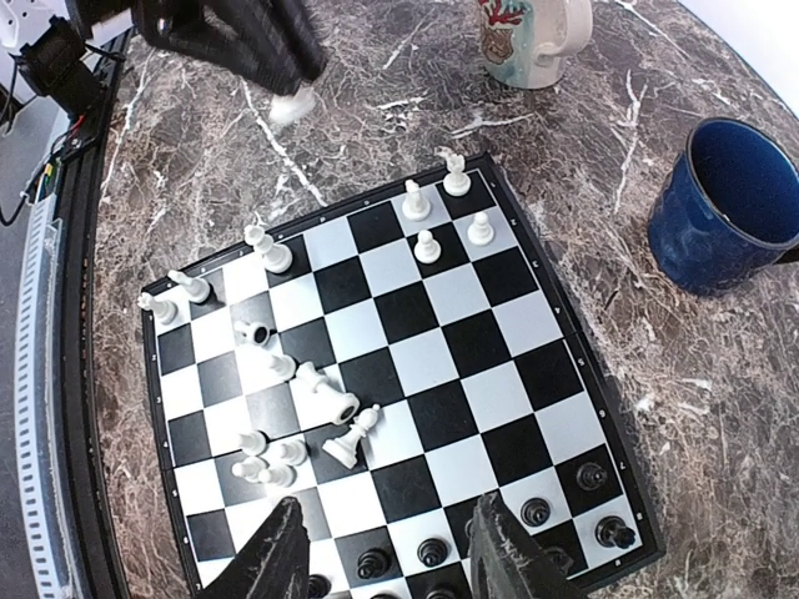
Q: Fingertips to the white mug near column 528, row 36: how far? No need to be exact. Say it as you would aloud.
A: three hundred nineteen millimetres
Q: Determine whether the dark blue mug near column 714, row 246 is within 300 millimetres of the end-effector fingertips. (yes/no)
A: yes
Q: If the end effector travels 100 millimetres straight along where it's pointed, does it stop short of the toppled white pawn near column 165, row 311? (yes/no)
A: yes
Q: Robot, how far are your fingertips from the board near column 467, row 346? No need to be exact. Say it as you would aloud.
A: one hundred fifty-two millimetres
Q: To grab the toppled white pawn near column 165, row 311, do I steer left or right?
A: left
